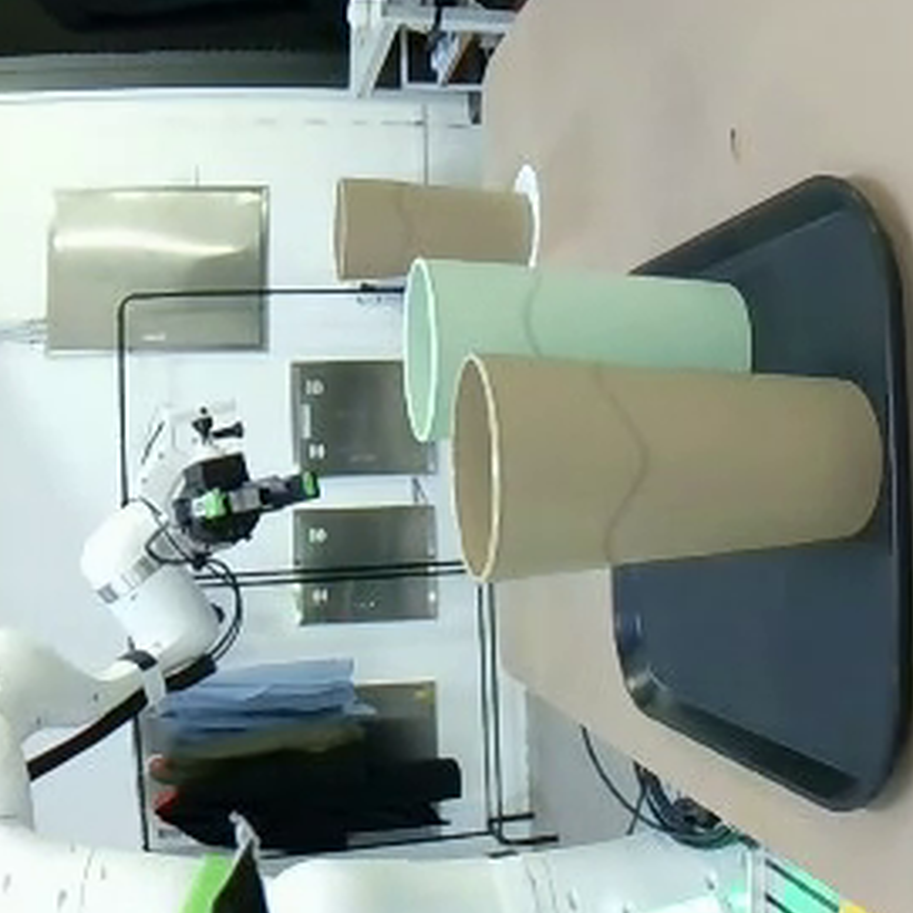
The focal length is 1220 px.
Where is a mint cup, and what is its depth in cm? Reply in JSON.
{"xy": [571, 315], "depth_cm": 54.7}
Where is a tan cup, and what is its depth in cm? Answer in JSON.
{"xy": [672, 463], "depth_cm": 43.7}
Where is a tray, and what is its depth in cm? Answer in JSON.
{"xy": [779, 651], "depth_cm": 56.2}
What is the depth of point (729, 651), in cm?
62.0
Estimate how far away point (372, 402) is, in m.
4.292
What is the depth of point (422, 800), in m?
4.245
